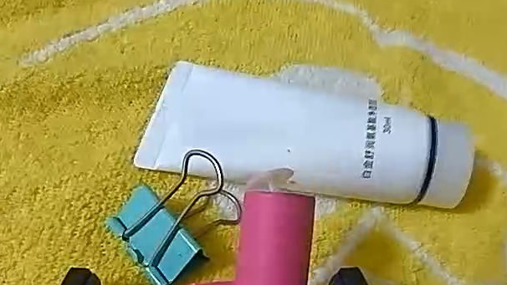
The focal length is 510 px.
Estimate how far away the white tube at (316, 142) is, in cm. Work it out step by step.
True size: about 10.2 cm
Edges: (152, 114), (474, 170)
Size in the image = sqrt((474 - 152)^2 + (170 - 114)^2) = 327 px
Distance = focal length * true size / size in the image = 510 * 10.2 / 327 = 15.9 cm
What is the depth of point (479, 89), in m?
0.195
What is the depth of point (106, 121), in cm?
16.2
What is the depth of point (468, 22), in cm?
22.7
